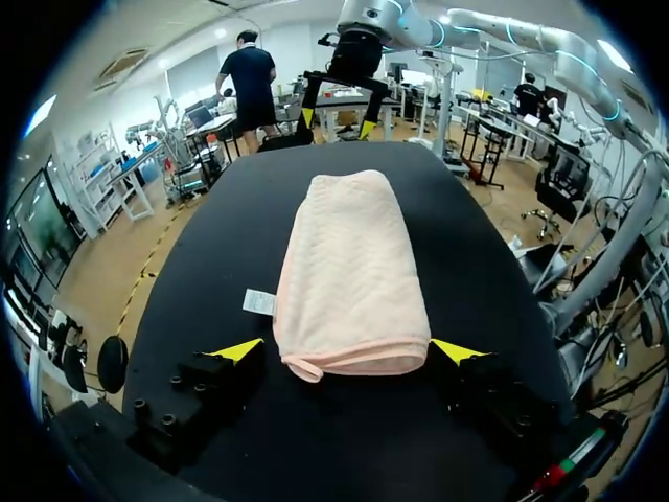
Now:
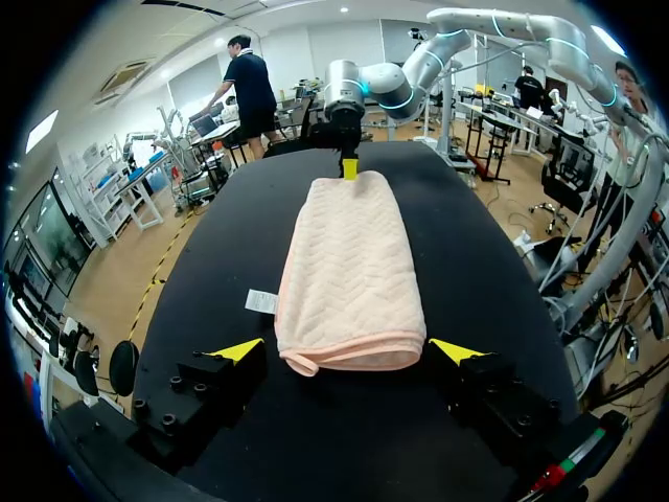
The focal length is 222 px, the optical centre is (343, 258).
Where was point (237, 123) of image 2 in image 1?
[233, 116]
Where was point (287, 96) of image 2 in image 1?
[285, 91]
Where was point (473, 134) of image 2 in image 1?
[468, 138]
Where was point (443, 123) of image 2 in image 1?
[440, 126]
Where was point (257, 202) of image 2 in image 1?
[254, 197]
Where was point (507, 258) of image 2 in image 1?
[505, 263]
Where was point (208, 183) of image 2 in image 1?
[200, 176]
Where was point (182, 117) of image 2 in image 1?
[178, 108]
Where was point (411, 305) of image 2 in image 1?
[416, 310]
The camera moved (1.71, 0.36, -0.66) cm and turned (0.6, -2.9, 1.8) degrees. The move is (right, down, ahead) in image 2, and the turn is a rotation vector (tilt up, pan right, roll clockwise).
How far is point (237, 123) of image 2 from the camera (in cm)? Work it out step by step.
In image 1: (233, 116)
Lens distortion: too large to triangulate
Estimated depth ≈ 172.1 cm
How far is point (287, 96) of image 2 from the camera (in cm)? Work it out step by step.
In image 1: (285, 91)
Lens distortion: too large to triangulate
Estimated depth ≈ 273.9 cm
